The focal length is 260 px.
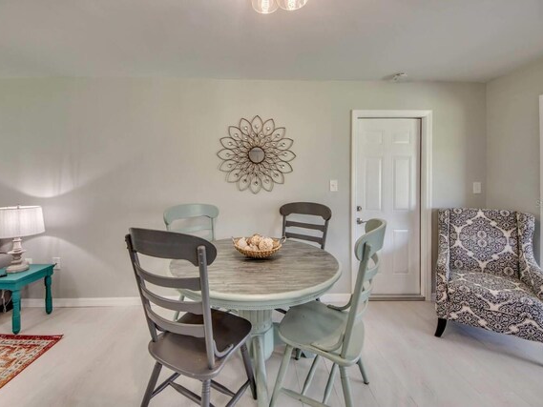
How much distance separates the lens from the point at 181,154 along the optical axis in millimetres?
2557

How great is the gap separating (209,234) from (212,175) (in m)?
0.59

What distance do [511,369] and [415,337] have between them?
56cm

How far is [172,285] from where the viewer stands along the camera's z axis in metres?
1.03

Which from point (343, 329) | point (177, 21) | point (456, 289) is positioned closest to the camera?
point (343, 329)

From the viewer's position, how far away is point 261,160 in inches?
101

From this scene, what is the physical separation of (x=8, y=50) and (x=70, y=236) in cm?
160

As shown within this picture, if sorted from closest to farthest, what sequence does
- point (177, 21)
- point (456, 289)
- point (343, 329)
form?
point (343, 329), point (177, 21), point (456, 289)

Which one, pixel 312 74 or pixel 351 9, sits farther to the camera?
pixel 312 74

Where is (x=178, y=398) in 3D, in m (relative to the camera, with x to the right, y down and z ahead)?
(-0.52, 1.10, 1.46)

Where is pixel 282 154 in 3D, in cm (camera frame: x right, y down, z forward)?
(11, -48, 260)

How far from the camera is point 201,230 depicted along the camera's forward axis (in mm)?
2494

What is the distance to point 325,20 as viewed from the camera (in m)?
1.64

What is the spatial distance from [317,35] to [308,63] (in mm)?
403

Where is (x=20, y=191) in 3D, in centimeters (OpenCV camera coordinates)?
(-242, -12, 250)

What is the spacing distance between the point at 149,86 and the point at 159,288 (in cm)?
200

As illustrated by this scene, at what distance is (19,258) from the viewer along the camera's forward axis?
223 centimetres

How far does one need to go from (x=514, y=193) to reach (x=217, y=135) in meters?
2.81

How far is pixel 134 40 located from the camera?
73.4 inches

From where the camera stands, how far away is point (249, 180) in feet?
8.51

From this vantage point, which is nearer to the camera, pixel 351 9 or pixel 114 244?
pixel 351 9

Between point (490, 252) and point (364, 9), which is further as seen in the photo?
point (490, 252)

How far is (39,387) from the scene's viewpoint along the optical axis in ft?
5.04
